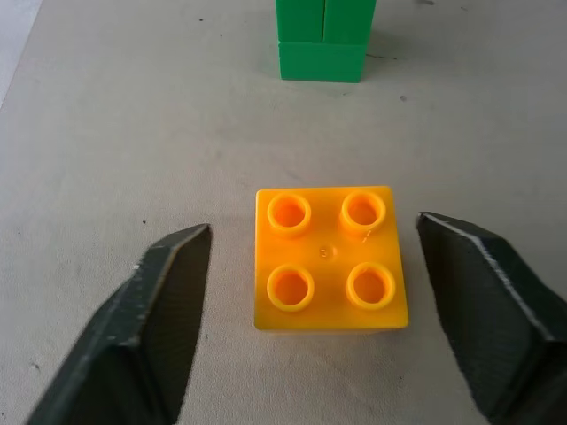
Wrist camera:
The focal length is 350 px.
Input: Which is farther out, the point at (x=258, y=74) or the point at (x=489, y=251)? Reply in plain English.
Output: Between the point at (x=489, y=251) and the point at (x=258, y=74), the one that lies farther from the camera is the point at (x=258, y=74).
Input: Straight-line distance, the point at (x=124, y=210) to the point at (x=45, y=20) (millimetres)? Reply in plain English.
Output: The 3D distance between the point at (x=124, y=210) and the point at (x=45, y=20) comes to 121 mm.
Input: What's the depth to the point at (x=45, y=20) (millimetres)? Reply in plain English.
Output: Seen from the camera, the point at (x=45, y=20) lies at a depth of 173 mm.
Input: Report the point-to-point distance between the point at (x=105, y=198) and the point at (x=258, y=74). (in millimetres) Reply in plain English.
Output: The point at (x=105, y=198) and the point at (x=258, y=74) are 81 mm apart.
